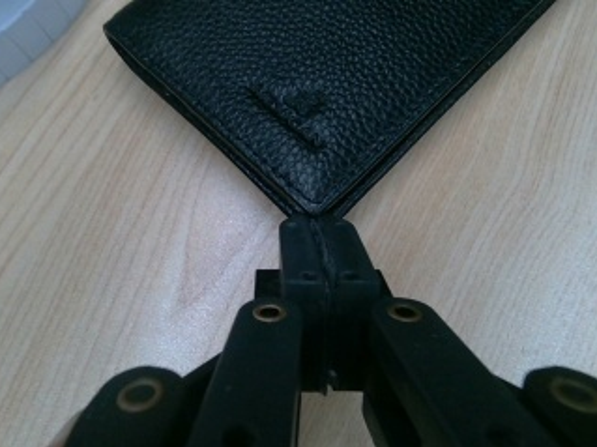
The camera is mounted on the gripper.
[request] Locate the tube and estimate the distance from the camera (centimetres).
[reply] not visible
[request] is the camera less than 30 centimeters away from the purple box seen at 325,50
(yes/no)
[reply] no purple box in this image
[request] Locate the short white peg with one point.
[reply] no short white peg in this image
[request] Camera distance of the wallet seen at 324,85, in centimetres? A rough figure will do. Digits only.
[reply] 12
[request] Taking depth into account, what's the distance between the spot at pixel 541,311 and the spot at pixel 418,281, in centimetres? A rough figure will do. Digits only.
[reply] 4
